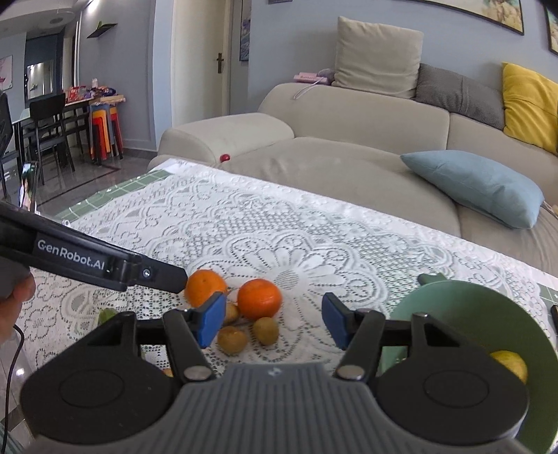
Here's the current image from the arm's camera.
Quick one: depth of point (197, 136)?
It's 0.848 metres away.
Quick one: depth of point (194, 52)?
It's 2.129 metres away.
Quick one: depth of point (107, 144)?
It's 2.126 metres away.
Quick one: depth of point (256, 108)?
It's 1.565 metres away.
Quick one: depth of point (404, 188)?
It's 0.629 metres away.
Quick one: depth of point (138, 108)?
It's 2.066 metres away.
